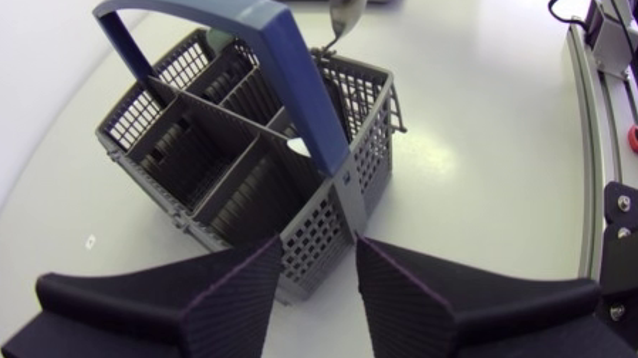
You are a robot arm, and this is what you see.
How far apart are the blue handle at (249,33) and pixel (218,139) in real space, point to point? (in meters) About 0.186 meters
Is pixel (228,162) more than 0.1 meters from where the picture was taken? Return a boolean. True
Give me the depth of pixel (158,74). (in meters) About 0.270 meters
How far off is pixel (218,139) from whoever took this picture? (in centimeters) About 27.4 centimeters
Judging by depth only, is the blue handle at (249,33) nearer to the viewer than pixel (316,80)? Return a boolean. True
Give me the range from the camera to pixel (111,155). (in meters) About 0.228 meters
